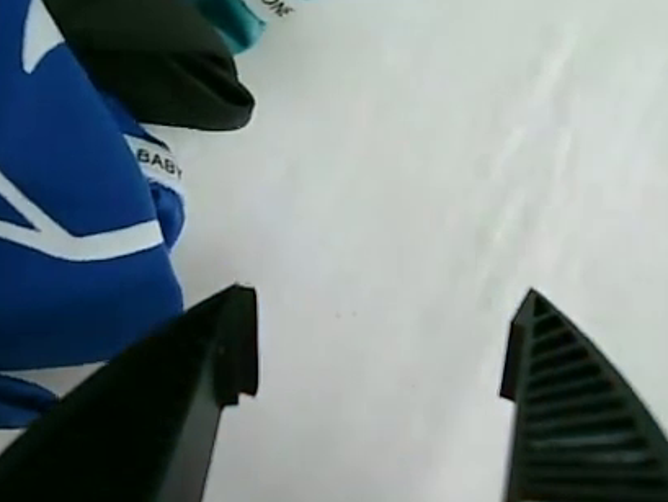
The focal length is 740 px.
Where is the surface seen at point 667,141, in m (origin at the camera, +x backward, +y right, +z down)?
(-0.178, 0.077, -0.026)

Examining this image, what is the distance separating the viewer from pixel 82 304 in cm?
13.0

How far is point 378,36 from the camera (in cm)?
16.5

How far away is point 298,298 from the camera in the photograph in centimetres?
18.9

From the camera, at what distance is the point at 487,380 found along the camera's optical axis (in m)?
0.20

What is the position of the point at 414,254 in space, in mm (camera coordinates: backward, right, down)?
(-185, 20, 1)

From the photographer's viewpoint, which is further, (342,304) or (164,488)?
(342,304)

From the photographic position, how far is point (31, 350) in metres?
0.13

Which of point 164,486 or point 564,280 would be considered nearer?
point 164,486

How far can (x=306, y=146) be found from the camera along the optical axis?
173 mm

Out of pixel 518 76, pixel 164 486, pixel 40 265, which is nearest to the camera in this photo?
pixel 164 486

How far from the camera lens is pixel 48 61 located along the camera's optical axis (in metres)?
0.12

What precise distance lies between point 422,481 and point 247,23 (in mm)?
135

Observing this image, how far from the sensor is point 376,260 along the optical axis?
18.6 cm

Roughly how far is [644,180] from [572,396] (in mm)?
94

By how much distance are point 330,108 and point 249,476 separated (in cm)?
10.6

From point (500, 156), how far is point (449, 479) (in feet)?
0.30

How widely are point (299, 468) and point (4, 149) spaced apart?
0.13m

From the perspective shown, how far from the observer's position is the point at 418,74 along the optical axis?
0.553ft

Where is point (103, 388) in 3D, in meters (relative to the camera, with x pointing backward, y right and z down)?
(-0.102, -0.032, 0.019)

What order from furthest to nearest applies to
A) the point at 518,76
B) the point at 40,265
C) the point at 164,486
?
1. the point at 518,76
2. the point at 40,265
3. the point at 164,486

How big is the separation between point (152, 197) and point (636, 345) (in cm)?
13.1

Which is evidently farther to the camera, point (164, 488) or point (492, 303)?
point (492, 303)
